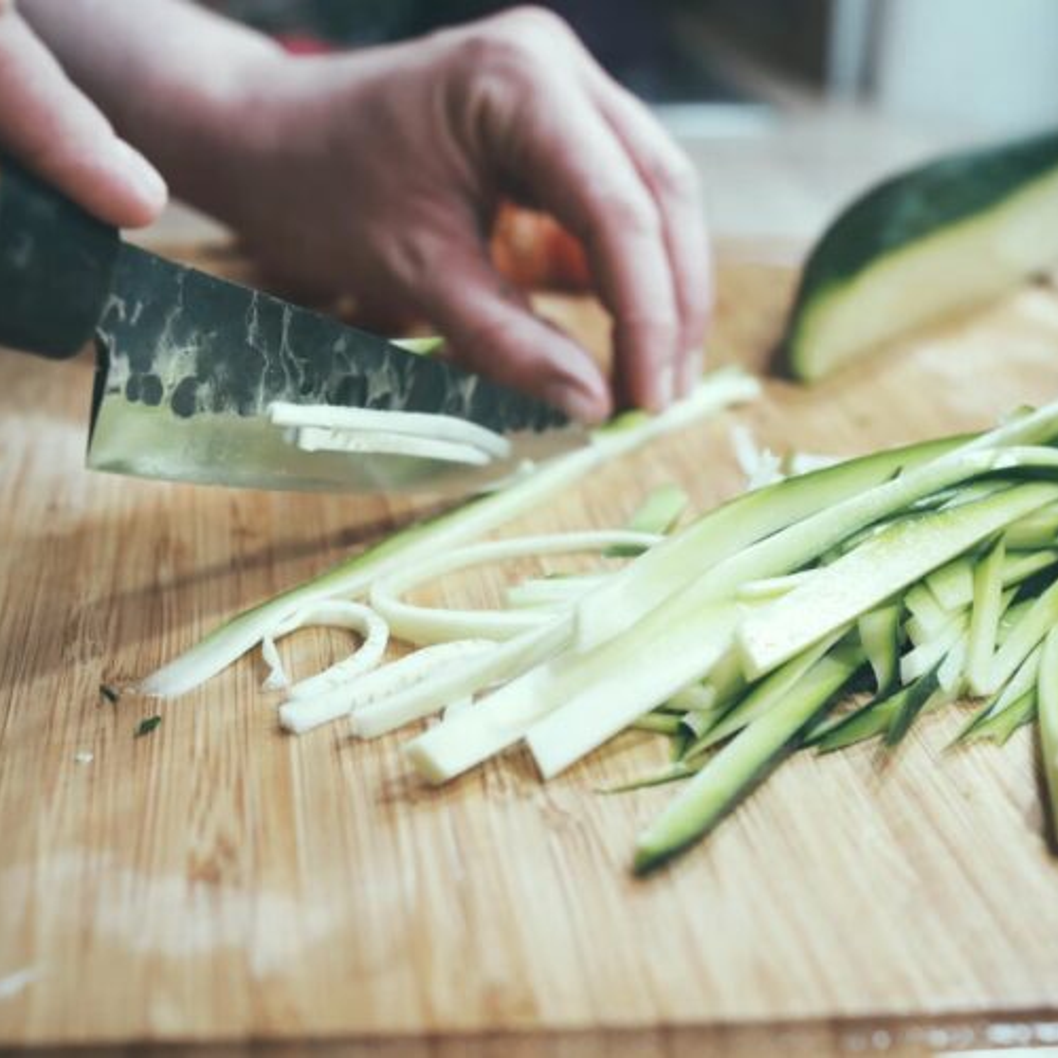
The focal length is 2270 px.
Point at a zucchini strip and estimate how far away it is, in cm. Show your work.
Position in the image: (449, 530)
Edge pixels: (140, 686), (750, 377)
Size in pixels = sqrt((750 - 140)**2 + (686 - 377)**2) = 684 px
Actual size ~ 18.3 cm
Depth = focal length * actual size / size in pixels = 2270 * 18.3 / 684 = 60.7 cm
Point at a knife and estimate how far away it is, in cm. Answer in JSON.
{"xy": [197, 356], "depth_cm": 54.8}
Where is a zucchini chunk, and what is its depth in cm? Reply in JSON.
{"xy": [942, 242], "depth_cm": 75.1}
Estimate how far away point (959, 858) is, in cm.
49.5
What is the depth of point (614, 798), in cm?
51.1
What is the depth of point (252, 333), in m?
0.56
